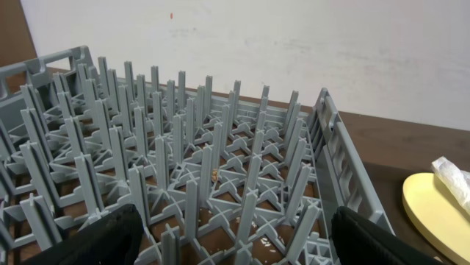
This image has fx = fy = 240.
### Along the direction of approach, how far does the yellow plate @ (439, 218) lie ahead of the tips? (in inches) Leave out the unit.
6.9

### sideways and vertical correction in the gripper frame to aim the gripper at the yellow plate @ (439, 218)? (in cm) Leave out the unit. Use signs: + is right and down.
[+28.5, +18.1]

